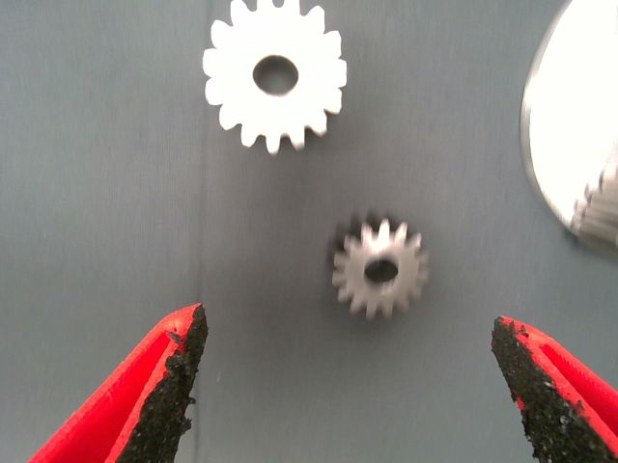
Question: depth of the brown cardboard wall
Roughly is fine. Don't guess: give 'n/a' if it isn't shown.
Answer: n/a

Question: Is there a smaller gear in view? Yes or no?
Answer: Yes.

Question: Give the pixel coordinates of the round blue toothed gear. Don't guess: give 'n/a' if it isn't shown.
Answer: n/a

Question: does point 258,346 sit further than 40cm away from the lens
Yes or no?
Answer: No.

Question: Depth reading at point 435,59? Roughly is fine.
Answer: 17cm.

